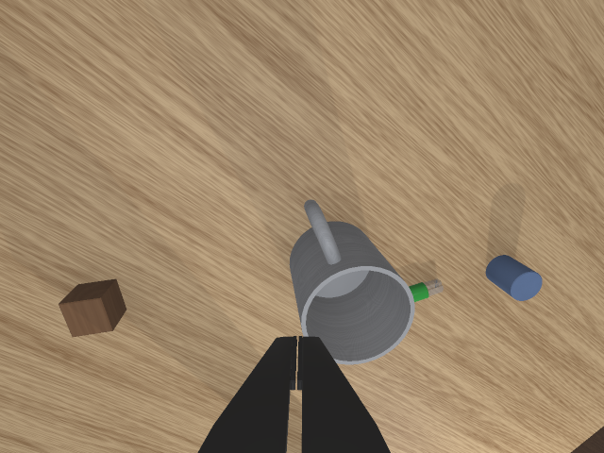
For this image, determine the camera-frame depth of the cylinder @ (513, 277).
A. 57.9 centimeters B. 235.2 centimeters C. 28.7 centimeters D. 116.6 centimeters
C
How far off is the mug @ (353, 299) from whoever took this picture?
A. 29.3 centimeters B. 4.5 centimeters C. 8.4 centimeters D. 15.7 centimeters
A
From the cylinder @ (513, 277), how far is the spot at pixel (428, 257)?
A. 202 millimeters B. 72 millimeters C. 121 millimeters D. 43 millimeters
B
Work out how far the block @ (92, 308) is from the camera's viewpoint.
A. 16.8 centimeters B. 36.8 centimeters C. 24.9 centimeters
C
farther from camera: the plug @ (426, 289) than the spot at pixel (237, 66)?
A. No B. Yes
B
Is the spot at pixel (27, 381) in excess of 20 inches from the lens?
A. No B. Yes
A
